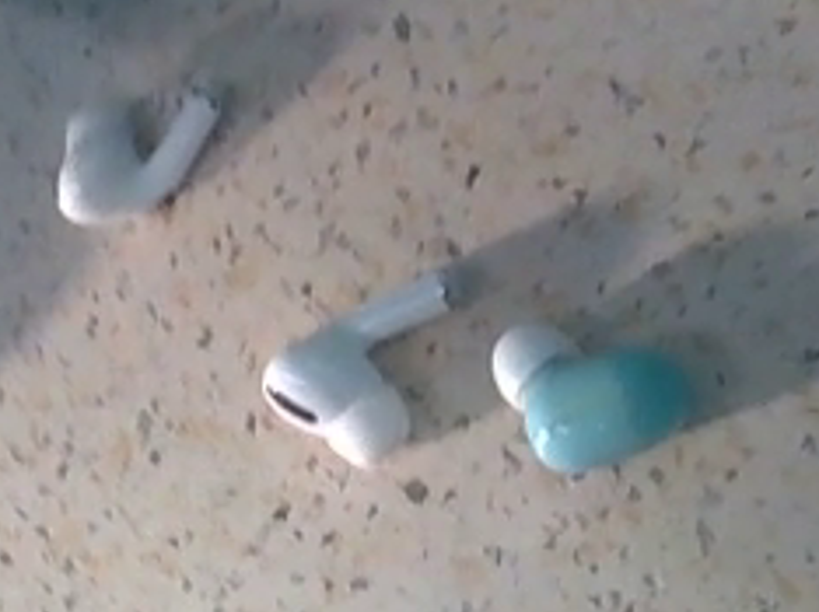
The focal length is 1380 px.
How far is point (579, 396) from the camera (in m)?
0.18
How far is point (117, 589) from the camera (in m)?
0.22
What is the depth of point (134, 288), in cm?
24.0
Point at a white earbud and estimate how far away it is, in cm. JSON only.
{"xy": [327, 389], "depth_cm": 20.1}
